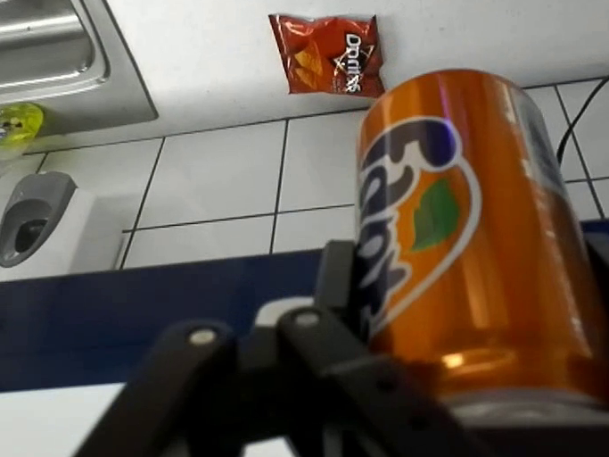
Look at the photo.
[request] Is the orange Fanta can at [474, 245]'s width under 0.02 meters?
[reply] Nope
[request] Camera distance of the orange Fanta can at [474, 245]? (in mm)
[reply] 134 millimeters
